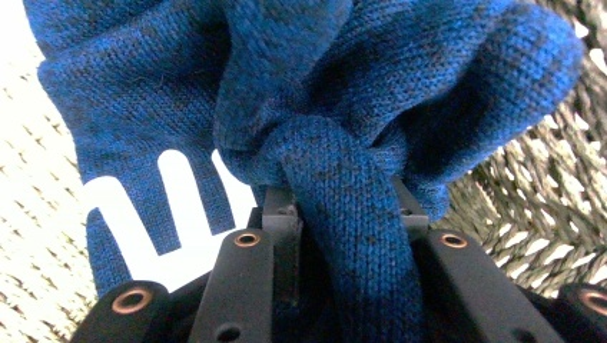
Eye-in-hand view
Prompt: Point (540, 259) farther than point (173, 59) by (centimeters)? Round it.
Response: 6 centimetres

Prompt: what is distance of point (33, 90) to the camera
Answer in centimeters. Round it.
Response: 14 centimetres

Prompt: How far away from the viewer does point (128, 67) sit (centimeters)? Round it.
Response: 9 centimetres

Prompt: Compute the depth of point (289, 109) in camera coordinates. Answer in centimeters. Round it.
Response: 9 centimetres

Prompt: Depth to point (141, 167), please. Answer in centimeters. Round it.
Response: 11 centimetres

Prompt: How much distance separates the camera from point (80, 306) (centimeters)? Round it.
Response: 16 centimetres

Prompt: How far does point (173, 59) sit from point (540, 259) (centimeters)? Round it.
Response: 18 centimetres

